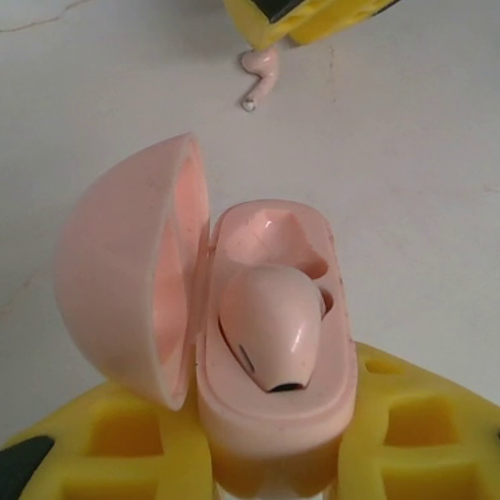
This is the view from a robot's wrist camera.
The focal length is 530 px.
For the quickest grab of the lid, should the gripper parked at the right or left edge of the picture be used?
left
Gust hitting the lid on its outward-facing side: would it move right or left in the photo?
right
